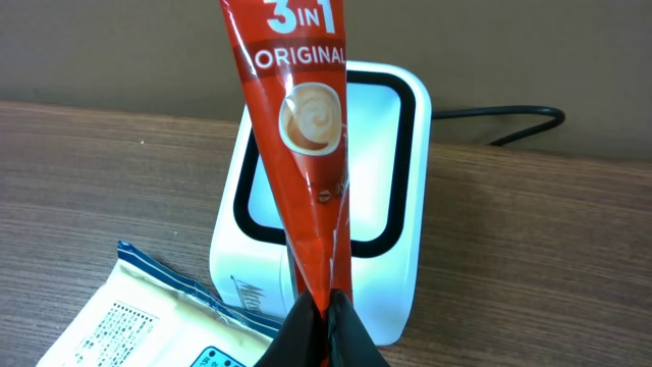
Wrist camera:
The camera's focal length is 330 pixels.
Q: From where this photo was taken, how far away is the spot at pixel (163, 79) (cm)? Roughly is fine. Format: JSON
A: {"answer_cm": 27}
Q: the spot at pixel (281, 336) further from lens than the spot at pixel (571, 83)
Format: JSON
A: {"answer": false}
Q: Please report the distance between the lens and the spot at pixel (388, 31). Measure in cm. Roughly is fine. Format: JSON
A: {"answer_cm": 20}
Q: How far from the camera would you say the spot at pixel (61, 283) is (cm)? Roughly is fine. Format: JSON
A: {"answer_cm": 20}
